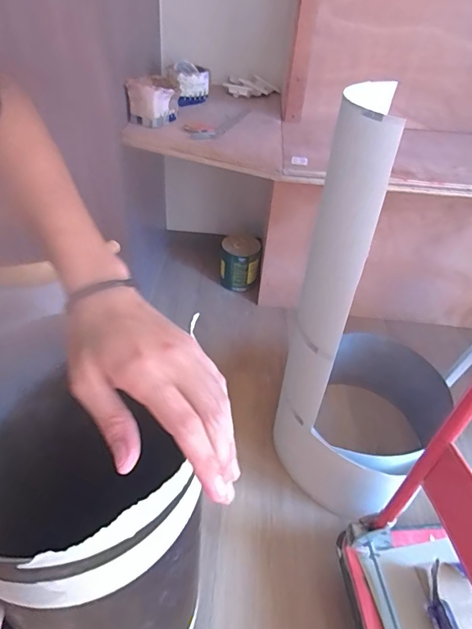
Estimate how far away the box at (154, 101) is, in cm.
126.5
